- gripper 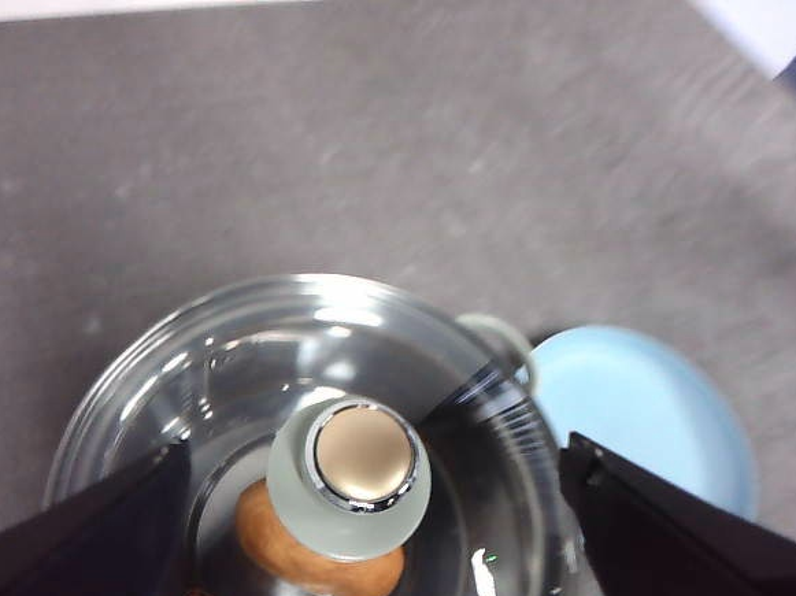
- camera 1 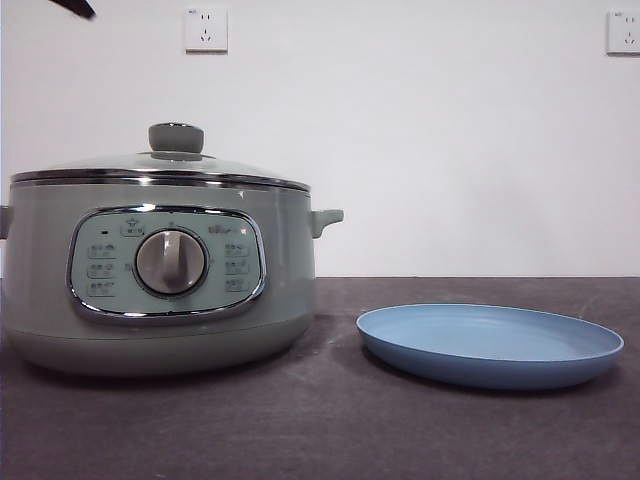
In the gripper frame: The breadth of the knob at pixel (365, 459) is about 6.7 centimetres.
